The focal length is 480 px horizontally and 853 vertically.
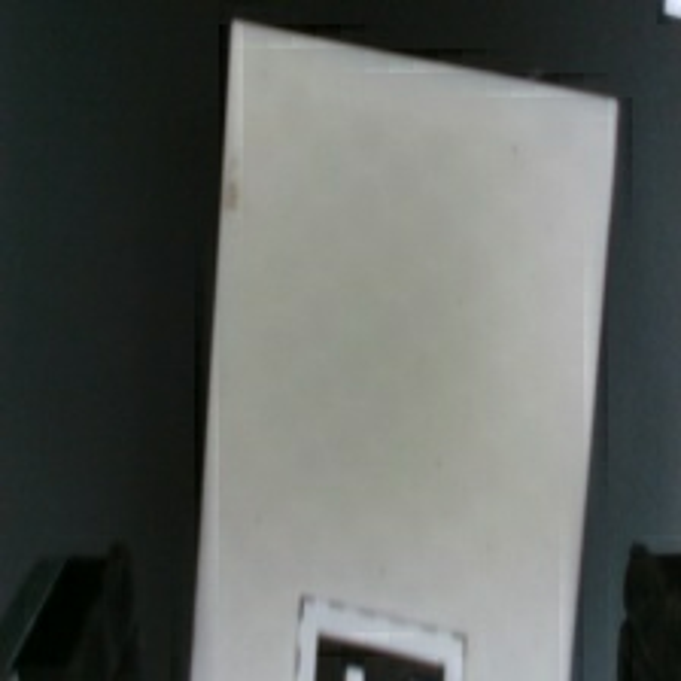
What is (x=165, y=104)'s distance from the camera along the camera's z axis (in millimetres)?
106

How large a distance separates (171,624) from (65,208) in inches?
2.28

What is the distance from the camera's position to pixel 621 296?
103 millimetres

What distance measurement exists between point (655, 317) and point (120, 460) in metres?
0.119

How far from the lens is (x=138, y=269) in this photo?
108 millimetres

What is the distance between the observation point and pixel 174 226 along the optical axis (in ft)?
0.353

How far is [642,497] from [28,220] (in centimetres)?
13.9

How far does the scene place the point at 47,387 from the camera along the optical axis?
0.108 m

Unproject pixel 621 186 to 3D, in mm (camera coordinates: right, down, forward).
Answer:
(59, -18, 103)

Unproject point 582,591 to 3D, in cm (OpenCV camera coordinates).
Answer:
(5.2, 3.2, 10.7)

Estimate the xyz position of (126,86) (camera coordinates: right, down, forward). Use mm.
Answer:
(-48, -31, 106)

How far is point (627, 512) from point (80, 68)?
0.132 metres

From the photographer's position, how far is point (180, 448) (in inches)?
4.30

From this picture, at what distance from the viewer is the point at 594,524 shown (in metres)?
0.106

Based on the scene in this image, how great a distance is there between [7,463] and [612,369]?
0.135 metres

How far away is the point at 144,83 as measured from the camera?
4.17 inches

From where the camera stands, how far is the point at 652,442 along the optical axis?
4.09 inches

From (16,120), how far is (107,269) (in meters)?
0.027
